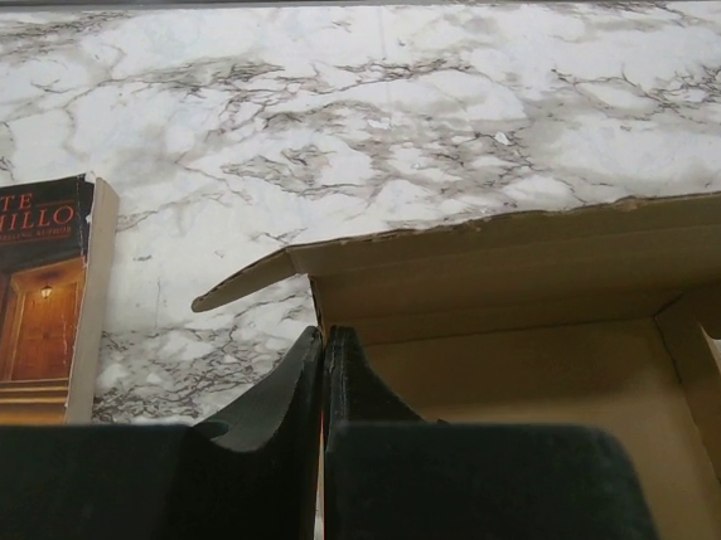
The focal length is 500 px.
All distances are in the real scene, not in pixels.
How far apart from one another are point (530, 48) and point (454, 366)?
27.0cm

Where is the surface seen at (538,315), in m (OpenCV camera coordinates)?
(0.089, 0.023, 0.248)

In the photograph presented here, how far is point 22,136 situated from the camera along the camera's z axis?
1.106 feet

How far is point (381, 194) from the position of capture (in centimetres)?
32.2

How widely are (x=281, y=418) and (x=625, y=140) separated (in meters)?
0.353

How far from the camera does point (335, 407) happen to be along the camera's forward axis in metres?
0.086

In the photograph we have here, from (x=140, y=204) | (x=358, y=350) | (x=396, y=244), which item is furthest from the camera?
(x=140, y=204)

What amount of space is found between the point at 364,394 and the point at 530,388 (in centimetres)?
19.1

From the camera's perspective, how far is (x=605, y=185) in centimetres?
32.9

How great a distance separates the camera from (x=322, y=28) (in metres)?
0.394

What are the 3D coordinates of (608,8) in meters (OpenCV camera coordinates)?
(0.206, -0.218, 0.413)

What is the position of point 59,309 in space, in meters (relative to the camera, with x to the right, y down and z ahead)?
(-0.160, 0.021, 0.258)

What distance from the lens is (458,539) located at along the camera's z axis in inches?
1.14

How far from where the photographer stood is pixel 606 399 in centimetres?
25.3

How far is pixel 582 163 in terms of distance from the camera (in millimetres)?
338

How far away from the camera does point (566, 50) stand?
388mm

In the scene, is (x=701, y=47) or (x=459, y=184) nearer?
(x=459, y=184)

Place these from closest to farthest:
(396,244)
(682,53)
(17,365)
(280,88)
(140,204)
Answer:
(396,244), (17,365), (140,204), (280,88), (682,53)

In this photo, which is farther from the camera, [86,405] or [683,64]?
[683,64]

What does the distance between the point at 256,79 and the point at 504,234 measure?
0.282 m

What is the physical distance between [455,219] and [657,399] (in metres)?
0.149

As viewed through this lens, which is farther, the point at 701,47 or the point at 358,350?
the point at 701,47

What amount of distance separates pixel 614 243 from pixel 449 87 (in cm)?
24.5
